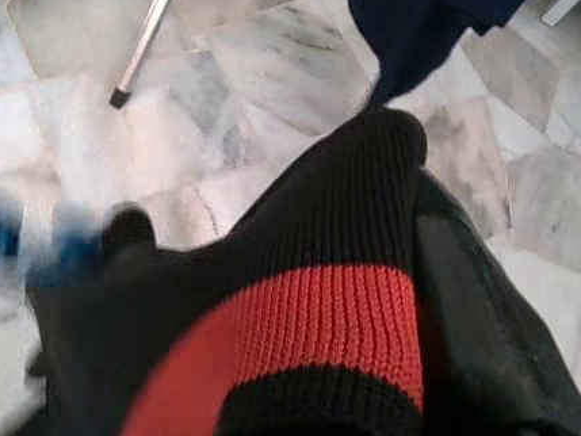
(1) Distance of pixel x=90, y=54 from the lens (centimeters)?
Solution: About 101.7 centimeters
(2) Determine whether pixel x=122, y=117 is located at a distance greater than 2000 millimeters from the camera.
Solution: No
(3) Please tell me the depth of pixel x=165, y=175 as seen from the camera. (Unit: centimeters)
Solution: About 96.9 centimeters
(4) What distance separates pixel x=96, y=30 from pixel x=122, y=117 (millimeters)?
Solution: About 197 millimeters
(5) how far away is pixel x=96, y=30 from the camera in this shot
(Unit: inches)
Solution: About 41.1 inches
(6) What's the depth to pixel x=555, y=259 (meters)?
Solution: About 1.188 meters
